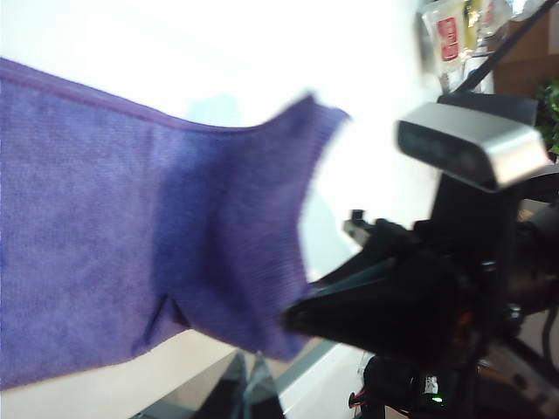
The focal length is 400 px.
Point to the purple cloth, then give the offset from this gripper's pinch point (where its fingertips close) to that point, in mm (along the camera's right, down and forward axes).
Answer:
[131,244], offset (-84, -17, 142)

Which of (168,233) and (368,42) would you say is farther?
(368,42)

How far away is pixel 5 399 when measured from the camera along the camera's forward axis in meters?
0.187

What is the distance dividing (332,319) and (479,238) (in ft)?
0.283

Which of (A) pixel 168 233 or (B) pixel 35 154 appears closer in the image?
(B) pixel 35 154

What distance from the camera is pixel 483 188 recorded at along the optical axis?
0.173 m

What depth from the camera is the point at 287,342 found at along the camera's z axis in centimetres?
20.8

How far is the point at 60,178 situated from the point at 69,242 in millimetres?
33

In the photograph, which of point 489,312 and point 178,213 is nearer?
point 489,312

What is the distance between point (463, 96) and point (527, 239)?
647mm

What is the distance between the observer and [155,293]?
256 millimetres

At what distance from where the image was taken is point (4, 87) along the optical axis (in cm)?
17.4

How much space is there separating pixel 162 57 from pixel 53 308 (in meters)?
0.159

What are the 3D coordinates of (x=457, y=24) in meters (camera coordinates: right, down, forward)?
(0.277, -0.305, 0.650)

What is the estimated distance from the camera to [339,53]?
1.474 feet

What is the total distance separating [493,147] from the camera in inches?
6.40

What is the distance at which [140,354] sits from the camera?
0.812 ft

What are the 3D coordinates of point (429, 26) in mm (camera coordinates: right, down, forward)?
(236, -305, 661)
